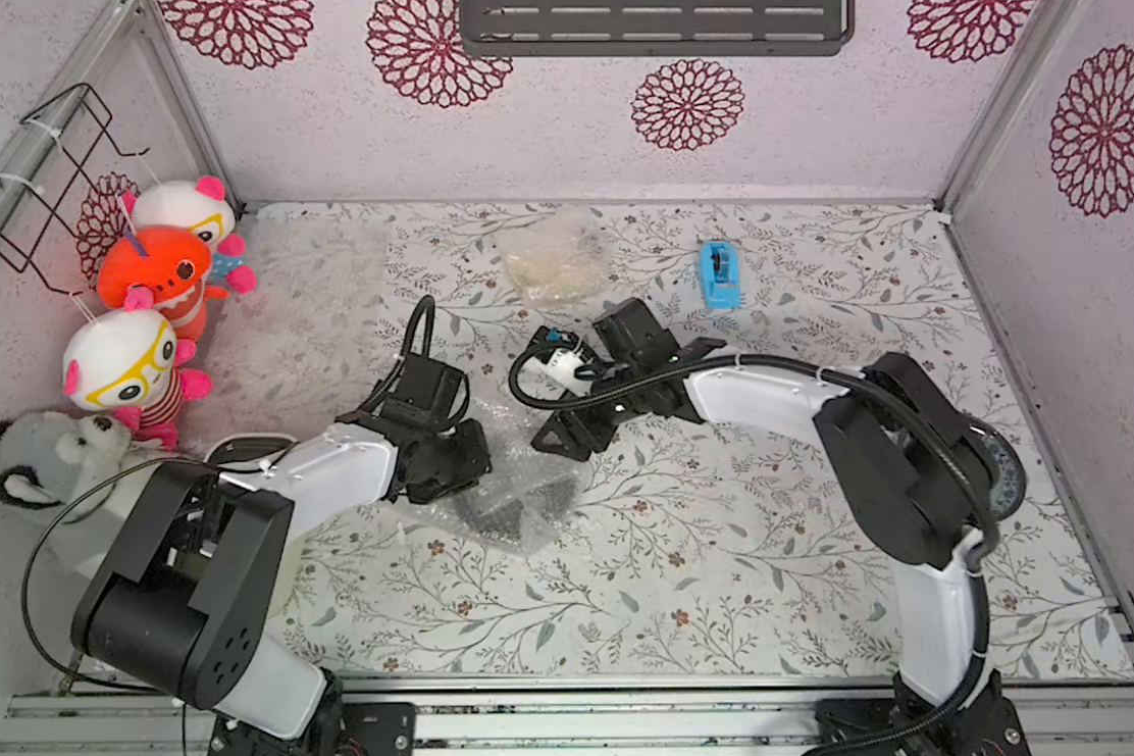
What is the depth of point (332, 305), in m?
1.111
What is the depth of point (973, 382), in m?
1.032
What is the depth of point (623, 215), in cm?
123.6
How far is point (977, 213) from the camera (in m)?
1.233
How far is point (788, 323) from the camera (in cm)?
108.7
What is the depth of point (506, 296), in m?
1.124
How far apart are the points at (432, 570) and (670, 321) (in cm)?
47.0
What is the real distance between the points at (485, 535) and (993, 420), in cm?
67.4
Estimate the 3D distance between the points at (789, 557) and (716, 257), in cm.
42.8
